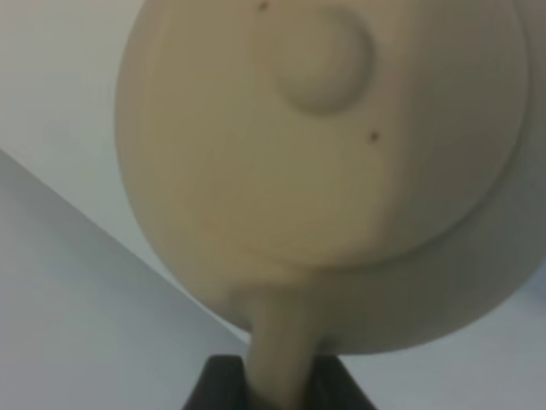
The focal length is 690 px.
**Please determine whether the spot at pixel x=351, y=11 is closer to the camera than the spot at pixel x=474, y=362.**
Yep

**Which one is more in the foreground, the spot at pixel x=146, y=393 or the spot at pixel x=91, y=54? Use a full sentence.**
Checking the spot at pixel x=146, y=393 against the spot at pixel x=91, y=54, the one with less depth is the spot at pixel x=91, y=54.

**The spot at pixel x=222, y=13 vs the spot at pixel x=528, y=331: is the first one farther from the camera?**
Nope

